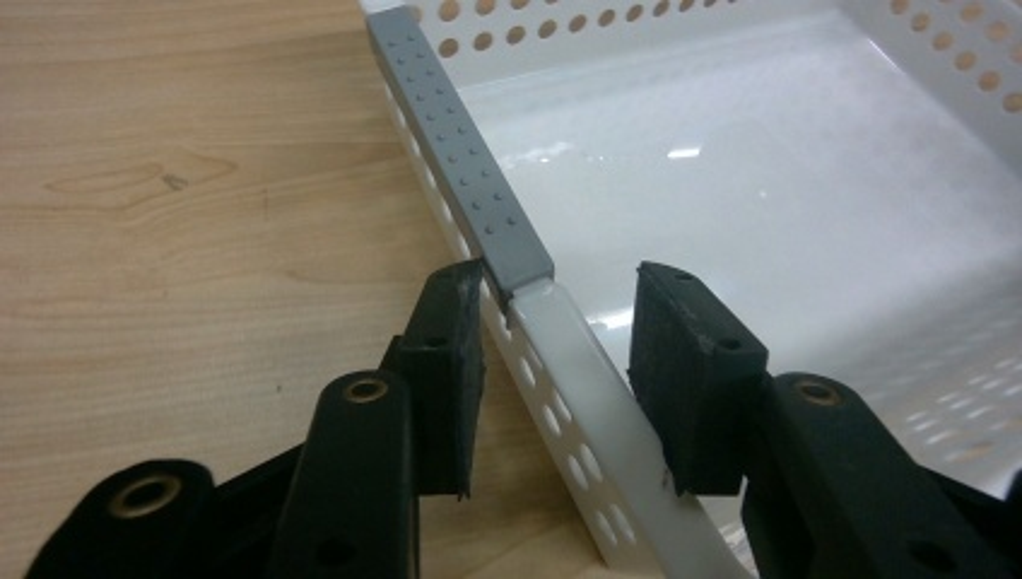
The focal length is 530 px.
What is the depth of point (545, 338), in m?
0.10
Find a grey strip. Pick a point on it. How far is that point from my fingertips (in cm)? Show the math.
Where the fingertips would meet: at (555, 324), depth ~ 11.4 cm
Grey strip: at (451, 133), depth ~ 13.5 cm
Ahead = object depth - fingertip depth = 13.5 - 11.4 = 2.1 cm
Right of the fingertips ~ -2.5 cm
Down from the fingertips ~ -4.8 cm
Distance = sqrt(ahead**2 + right**2 + down**2) = sqrt(2.1**2 + (-2.5)**2 + (-4.8)**2) = 5.8 cm
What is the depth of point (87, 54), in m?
0.21
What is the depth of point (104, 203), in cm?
18.2
